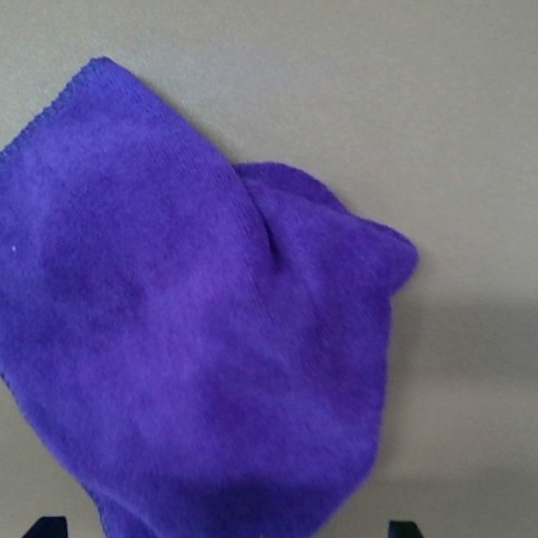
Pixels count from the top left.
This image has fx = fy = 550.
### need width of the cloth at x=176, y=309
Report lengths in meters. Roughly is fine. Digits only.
0.18

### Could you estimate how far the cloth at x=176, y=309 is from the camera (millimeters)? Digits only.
184

